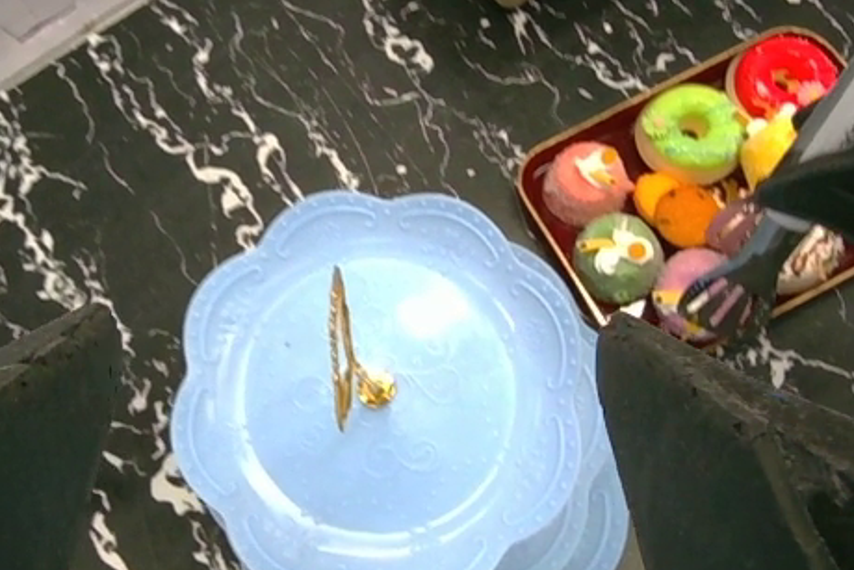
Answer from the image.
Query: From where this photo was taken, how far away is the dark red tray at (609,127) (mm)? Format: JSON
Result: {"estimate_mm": 554}
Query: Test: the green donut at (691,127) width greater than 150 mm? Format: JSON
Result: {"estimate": false}
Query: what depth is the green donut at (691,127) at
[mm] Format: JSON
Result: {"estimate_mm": 535}
